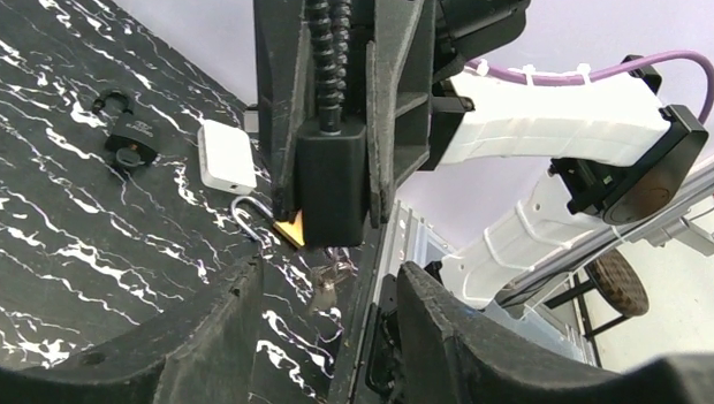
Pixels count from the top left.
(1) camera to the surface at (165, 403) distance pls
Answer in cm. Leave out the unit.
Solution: 6.2
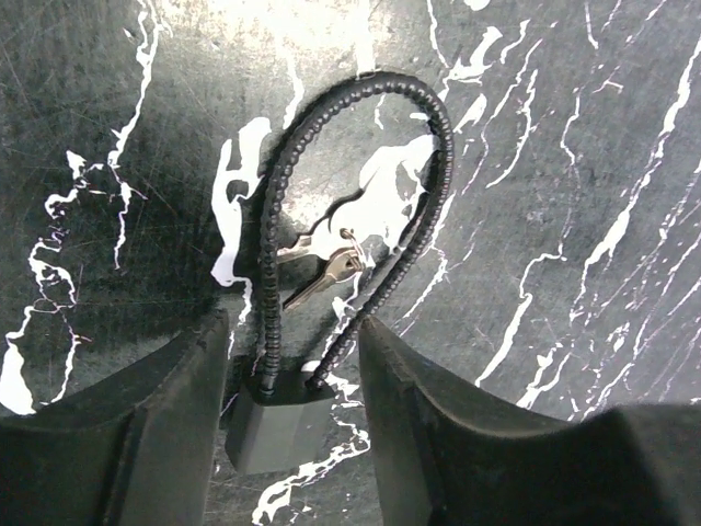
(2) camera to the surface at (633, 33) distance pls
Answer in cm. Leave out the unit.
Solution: 17.4
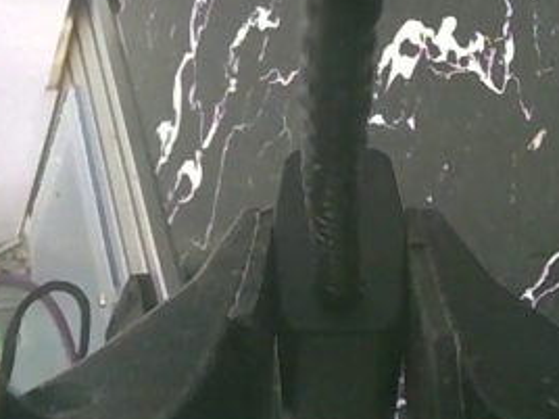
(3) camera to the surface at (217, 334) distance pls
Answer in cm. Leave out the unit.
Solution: 9.2
